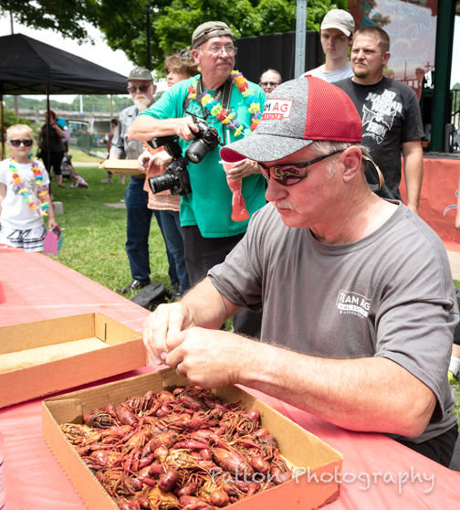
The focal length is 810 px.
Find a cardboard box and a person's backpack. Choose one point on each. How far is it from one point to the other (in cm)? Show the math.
Cardboard box: pixel (121, 166), depth ≈ 392.5 cm
Person's backpack: pixel (153, 296), depth ≈ 411.6 cm
Offset across the image ≈ 65.5 cm
Depth offset = 411.6 - 392.5 = 19.1 cm
Distance = √(offset across the image² + depth offset²) = √(65.5² + 19.1²) = 68.2 cm
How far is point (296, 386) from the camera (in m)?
1.928
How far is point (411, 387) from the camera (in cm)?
189.8
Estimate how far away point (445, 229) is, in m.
5.433
